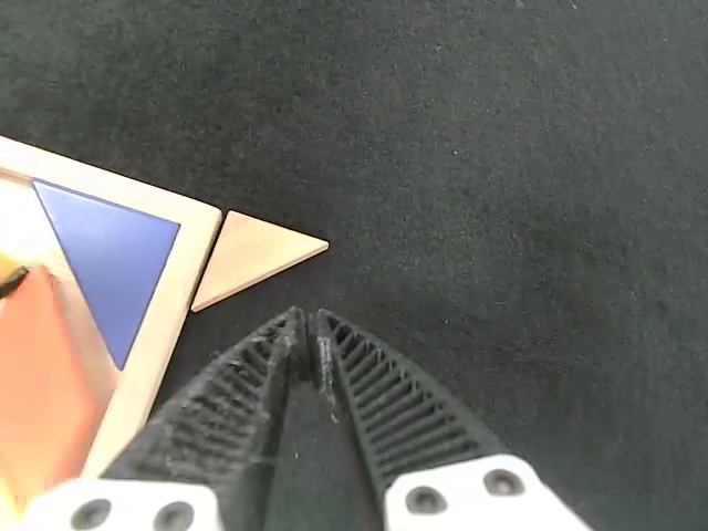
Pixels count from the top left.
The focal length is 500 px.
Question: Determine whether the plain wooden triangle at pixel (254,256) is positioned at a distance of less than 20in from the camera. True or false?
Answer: True

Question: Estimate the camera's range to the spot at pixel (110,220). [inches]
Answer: 6.7in

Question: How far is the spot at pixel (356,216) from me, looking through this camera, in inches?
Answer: 7.2in

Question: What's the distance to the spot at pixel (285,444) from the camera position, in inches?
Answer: 6.3in

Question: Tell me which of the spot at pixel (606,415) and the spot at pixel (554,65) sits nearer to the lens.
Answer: The spot at pixel (606,415)

